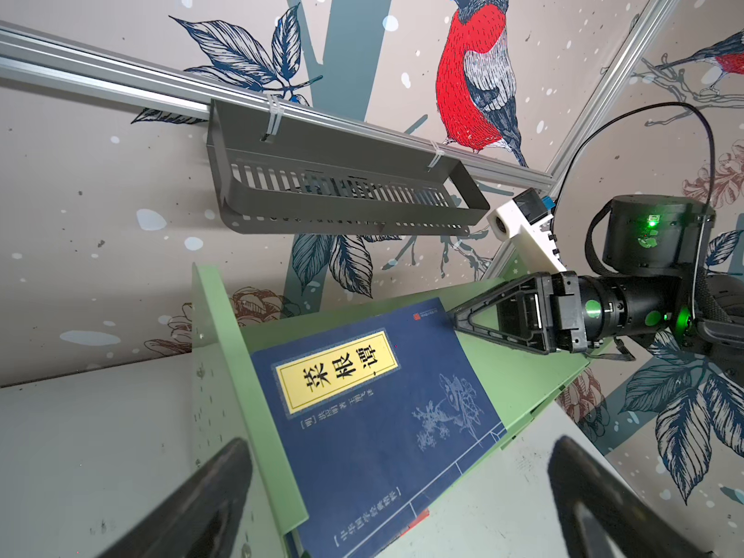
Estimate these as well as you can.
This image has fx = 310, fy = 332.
- the navy book left-right offset relative to the gripper: Left by 7 millimetres.
- TCP to the navy book along tool axis: 103 millimetres.
